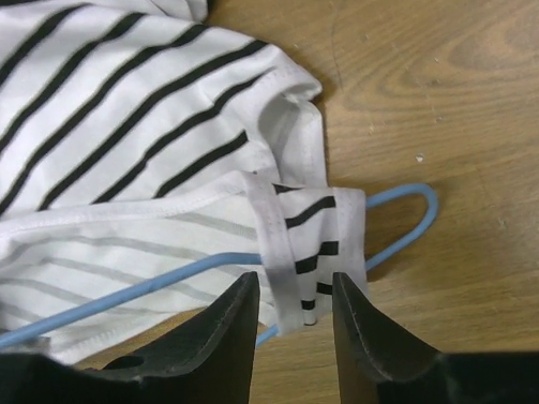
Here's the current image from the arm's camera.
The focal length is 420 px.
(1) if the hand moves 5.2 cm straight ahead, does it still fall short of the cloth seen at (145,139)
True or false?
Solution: true
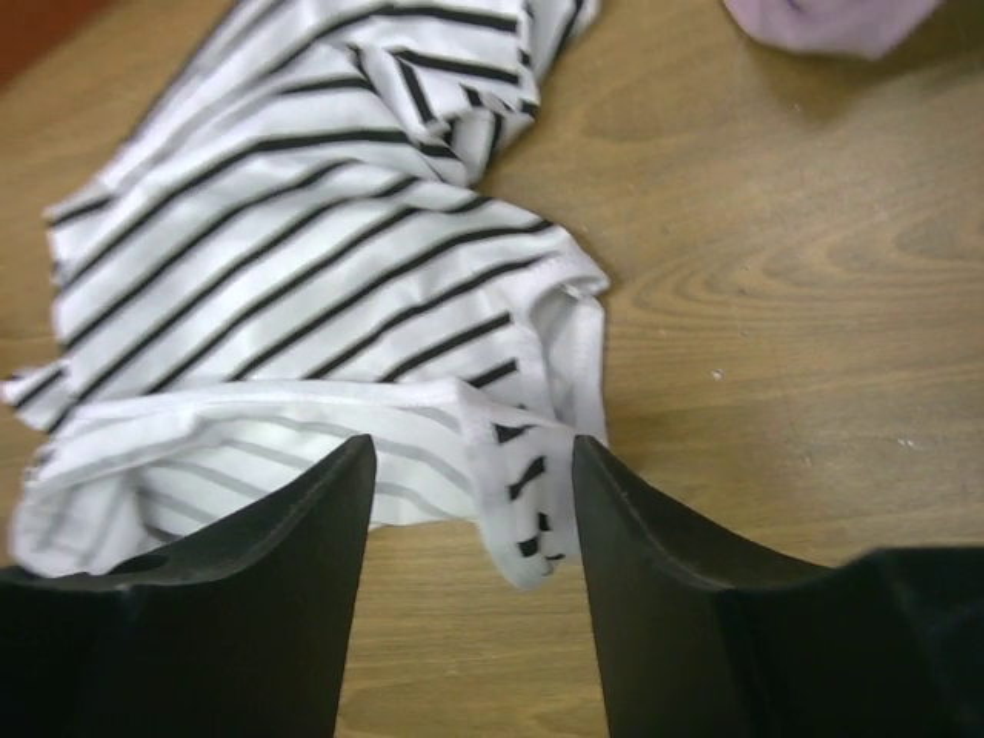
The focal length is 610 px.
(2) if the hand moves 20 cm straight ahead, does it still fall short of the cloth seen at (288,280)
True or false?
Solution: false
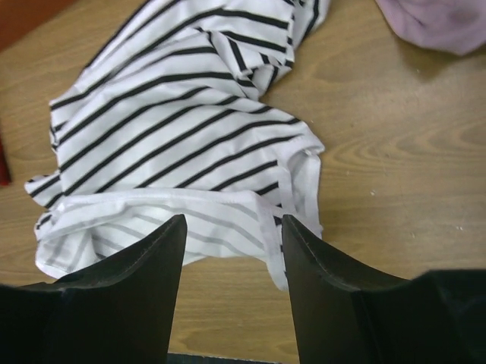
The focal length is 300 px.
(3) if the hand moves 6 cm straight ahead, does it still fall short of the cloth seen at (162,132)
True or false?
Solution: true
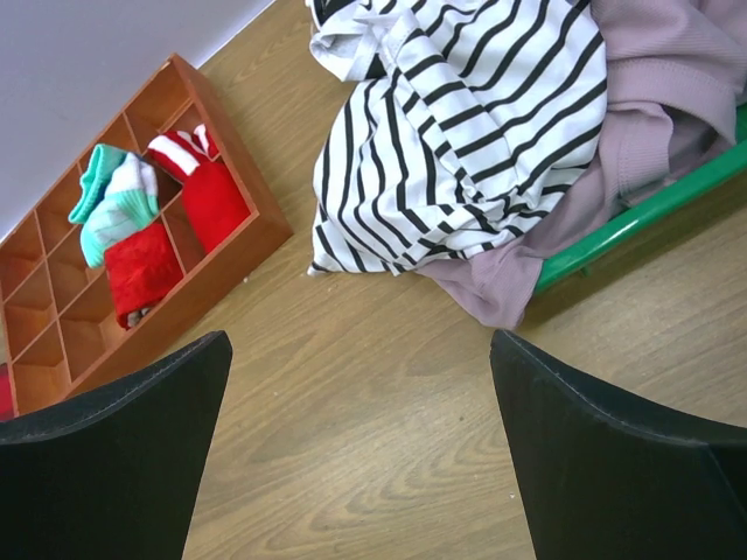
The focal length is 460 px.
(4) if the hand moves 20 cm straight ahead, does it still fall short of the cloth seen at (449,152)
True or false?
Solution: false
